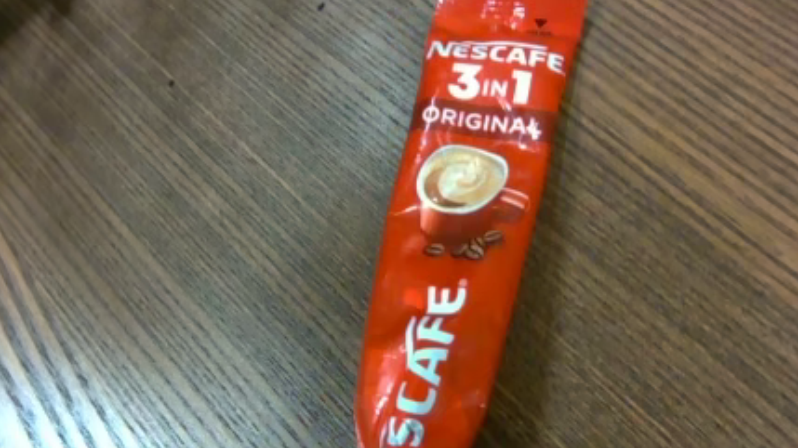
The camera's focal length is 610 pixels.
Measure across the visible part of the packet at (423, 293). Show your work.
Real size ≈ 2.7 cm
Endpoints: (376, 282), (510, 314)
Apparent size = √((510 − 376)² + (314 − 282)²) = 138 px
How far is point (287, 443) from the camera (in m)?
0.127
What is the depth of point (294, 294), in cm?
13.6
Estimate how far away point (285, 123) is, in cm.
15.1
